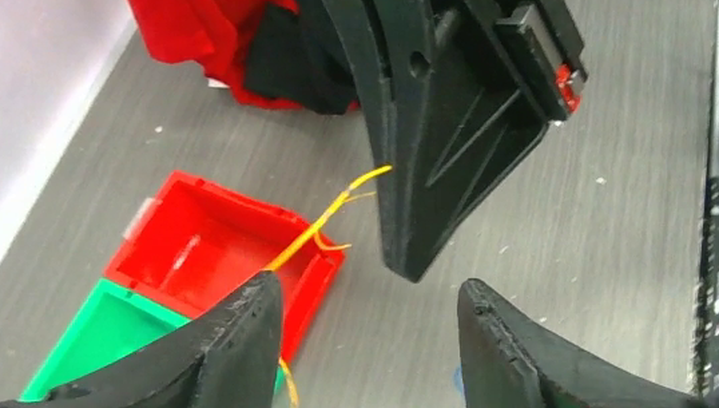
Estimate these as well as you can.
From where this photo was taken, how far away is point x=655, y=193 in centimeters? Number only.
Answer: 56.3
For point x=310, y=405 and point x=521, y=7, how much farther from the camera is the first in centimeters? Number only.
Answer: 33.1
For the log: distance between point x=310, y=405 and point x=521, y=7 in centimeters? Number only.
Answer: 42.4
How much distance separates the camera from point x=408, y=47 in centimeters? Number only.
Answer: 18.3
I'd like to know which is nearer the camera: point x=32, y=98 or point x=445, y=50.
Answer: point x=445, y=50
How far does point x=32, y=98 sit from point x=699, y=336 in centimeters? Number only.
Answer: 74.3
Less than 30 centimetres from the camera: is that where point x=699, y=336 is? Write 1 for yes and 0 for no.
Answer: 0
